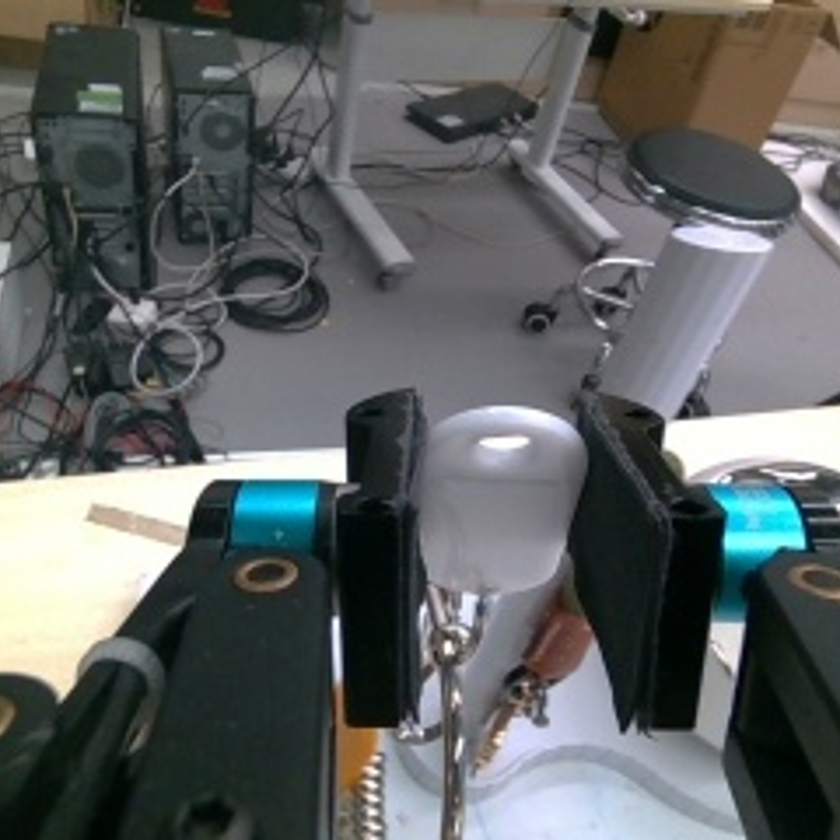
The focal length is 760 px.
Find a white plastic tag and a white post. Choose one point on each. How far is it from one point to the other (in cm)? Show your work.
White plastic tag: pixel (495, 502), depth ~ 10.1 cm
White post: pixel (698, 316), depth ~ 16.6 cm
Offset in the image plane ~ 6.1 cm
Depth offset = 16.6 - 10.1 = 6.5 cm
Straight-line distance = sqrt(offset in the image plane**2 + depth offset**2) = sqrt(6.1**2 + 6.5**2) = 8.9 cm
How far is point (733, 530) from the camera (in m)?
0.078
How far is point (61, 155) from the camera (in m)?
1.268
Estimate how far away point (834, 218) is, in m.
2.255
